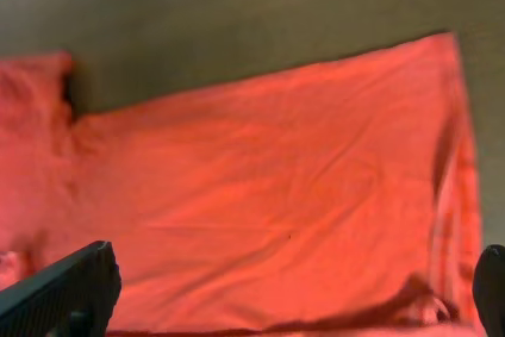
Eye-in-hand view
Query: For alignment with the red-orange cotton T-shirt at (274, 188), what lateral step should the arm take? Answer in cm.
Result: 2.3 centimeters left, roughly.
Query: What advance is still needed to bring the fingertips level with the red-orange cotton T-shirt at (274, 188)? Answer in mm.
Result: 238 millimeters from the fingertips.
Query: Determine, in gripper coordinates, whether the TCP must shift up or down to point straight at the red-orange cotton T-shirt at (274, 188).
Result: It's down.
